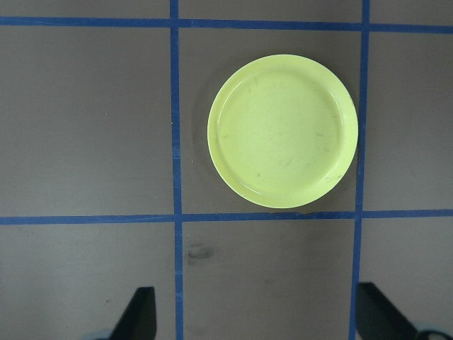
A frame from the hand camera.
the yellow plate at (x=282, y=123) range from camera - 41.4 cm.
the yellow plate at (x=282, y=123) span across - 18.7 cm.
